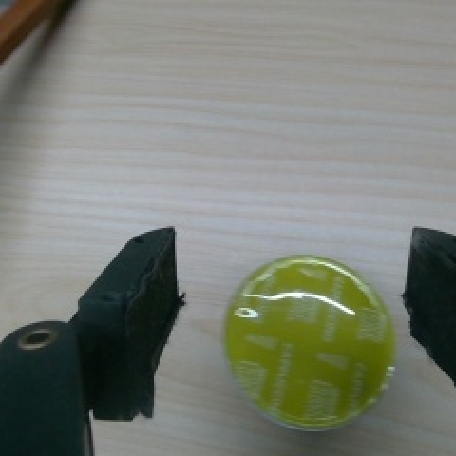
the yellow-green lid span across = 5 cm.
